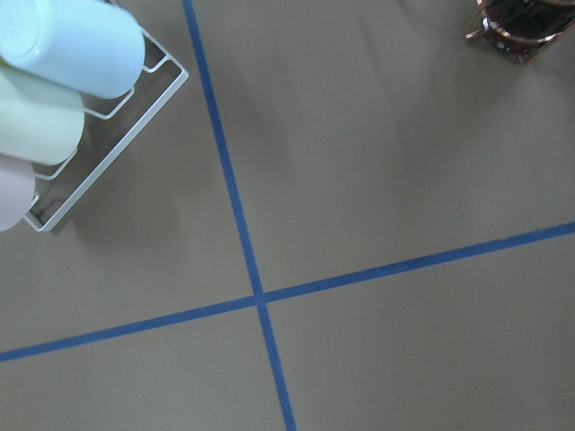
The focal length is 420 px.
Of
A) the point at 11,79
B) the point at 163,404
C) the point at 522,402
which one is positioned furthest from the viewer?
the point at 163,404

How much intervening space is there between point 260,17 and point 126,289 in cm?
31.0

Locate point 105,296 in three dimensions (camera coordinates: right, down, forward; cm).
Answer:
(-19.0, 8.2, 43.5)

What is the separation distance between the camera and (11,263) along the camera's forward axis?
1.481 ft

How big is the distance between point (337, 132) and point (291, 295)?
16.6cm

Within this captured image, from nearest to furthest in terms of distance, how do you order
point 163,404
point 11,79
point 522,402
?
point 11,79 → point 522,402 → point 163,404

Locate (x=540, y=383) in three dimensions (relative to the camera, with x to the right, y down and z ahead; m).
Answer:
(0.227, 0.149, 0.374)

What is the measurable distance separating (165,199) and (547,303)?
1.234 ft

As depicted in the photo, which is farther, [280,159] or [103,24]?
[280,159]

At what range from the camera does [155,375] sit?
16.72 inches

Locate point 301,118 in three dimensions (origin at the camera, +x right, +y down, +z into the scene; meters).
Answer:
(0.013, -0.099, 0.413)

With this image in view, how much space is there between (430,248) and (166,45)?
0.336m

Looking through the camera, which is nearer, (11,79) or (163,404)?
(11,79)

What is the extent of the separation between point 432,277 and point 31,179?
14.37 inches

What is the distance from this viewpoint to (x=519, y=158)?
383mm

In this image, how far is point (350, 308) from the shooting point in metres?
0.400

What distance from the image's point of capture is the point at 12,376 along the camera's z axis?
44.7cm

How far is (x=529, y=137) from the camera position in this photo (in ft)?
1.256

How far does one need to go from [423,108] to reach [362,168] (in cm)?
8.0

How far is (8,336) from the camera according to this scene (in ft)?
1.473

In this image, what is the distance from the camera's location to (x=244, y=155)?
0.419 meters

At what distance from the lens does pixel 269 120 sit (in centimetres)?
41.7

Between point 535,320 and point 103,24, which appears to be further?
point 535,320
